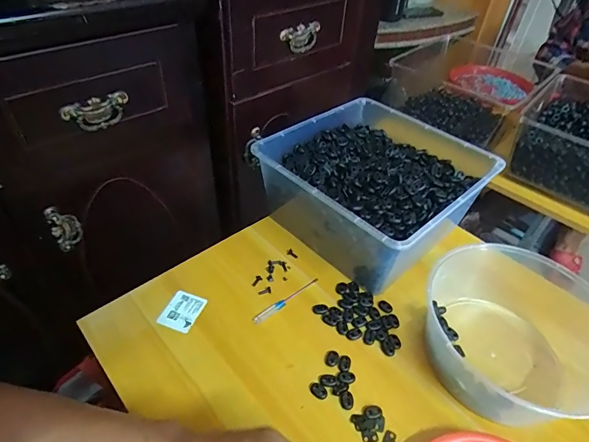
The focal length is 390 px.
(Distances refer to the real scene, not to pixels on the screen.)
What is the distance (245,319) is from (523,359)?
0.382 m

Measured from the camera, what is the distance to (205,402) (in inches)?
17.76

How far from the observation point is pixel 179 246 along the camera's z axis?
73.5cm

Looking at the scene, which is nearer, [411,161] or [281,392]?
[281,392]

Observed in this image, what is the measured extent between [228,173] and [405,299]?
43.0 cm

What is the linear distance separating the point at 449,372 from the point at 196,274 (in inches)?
14.72

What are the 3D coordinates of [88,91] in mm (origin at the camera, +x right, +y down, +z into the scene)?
(-268, -169, 508)

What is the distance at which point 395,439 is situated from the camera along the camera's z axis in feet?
1.470

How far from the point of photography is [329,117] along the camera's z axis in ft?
2.428

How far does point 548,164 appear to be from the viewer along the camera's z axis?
0.774 metres

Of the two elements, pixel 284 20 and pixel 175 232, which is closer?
pixel 284 20

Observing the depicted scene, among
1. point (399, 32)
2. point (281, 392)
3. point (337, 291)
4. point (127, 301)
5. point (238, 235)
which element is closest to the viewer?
point (281, 392)

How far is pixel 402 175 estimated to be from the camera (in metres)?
0.627

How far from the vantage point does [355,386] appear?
485mm

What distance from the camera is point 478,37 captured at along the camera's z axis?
1578mm

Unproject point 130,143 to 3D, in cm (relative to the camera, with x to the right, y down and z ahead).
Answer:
(-25.5, -12.0, 60.6)

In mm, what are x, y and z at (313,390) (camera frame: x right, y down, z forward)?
(23, 209, 483)

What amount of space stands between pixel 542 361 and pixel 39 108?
723 mm

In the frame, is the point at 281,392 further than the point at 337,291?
No

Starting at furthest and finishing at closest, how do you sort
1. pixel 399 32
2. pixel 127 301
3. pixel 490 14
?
pixel 490 14, pixel 399 32, pixel 127 301

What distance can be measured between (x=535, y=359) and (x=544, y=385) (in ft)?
0.106

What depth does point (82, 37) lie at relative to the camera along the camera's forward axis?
0.468 metres

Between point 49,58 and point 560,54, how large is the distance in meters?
1.406
